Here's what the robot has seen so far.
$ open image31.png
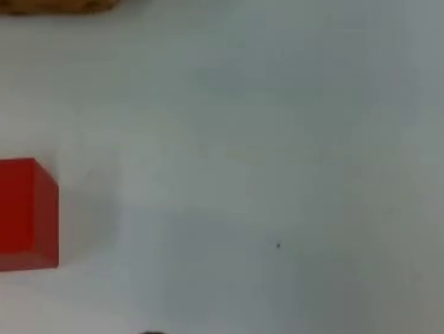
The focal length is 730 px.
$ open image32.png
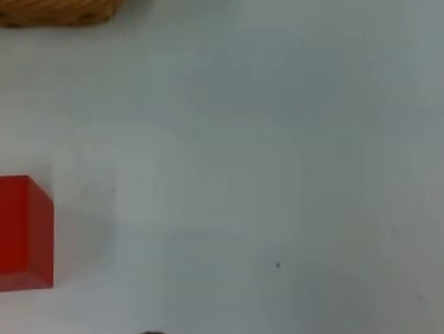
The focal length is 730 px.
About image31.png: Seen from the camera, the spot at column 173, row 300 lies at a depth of 390 millimetres.
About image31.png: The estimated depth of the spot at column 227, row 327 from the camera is 384 millimetres.
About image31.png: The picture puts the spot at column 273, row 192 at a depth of 409 millimetres.
